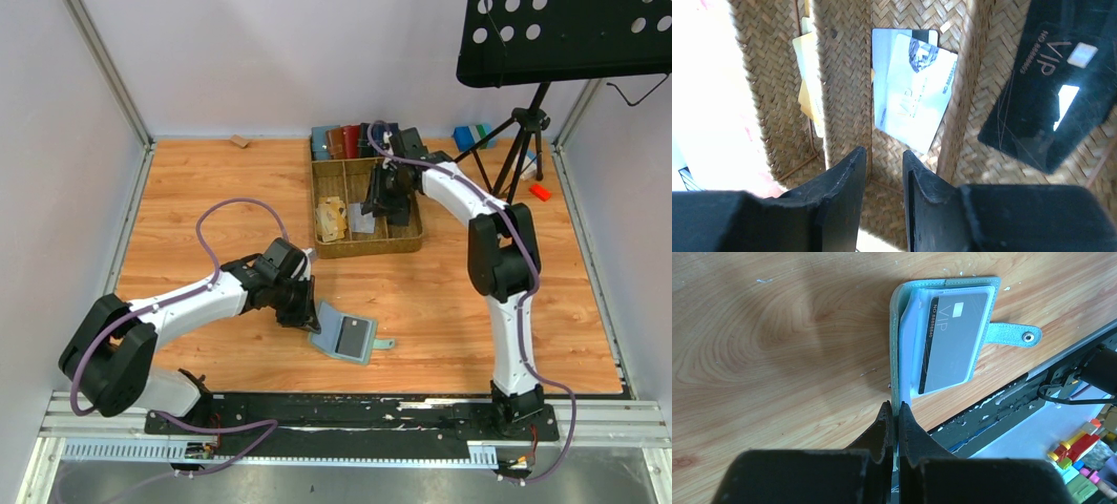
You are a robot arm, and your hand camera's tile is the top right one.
Input: What is the projected distance from the fingertips to the black VIP card at (1050, 88) along the approach direction?
Output: approximately 2.1 cm
Input: hmm, the black VIP card at (1050, 88)... left of my hand or right?
Output: right
